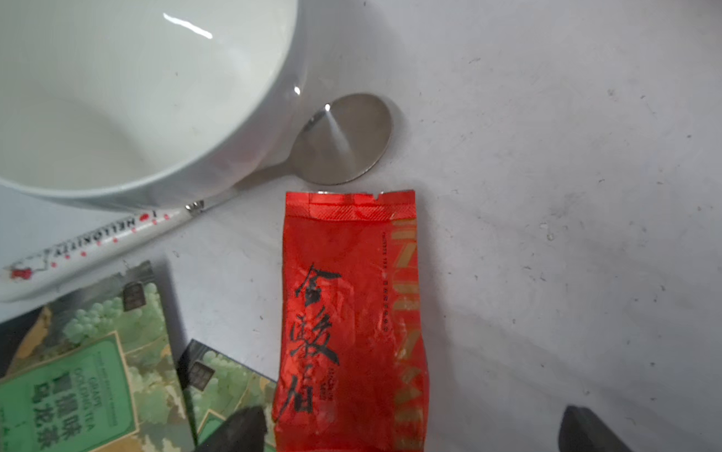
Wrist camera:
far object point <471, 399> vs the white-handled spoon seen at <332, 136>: The white-handled spoon seen at <332, 136>
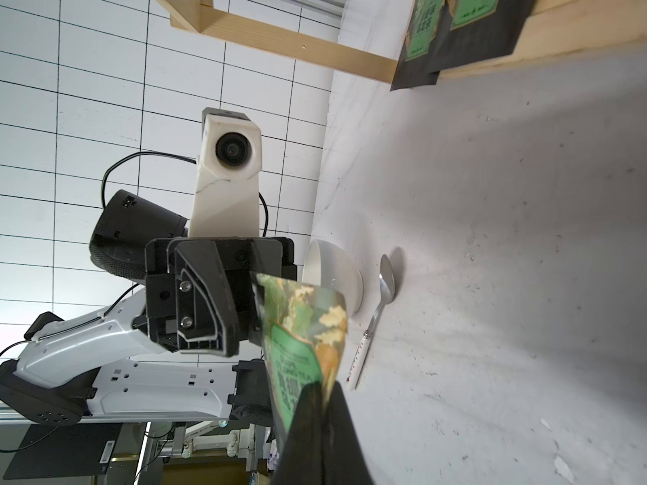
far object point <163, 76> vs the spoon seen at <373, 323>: Point <163, 76>
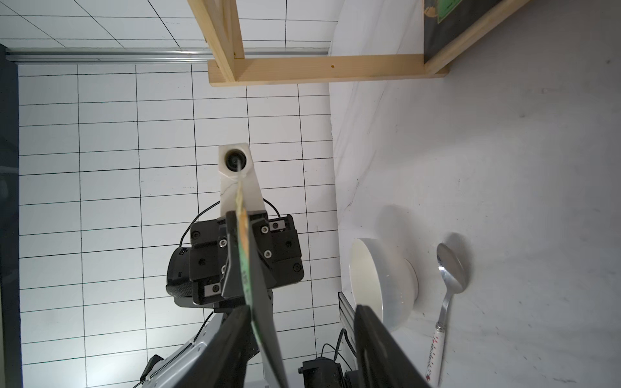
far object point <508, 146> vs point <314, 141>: Point <314, 141>
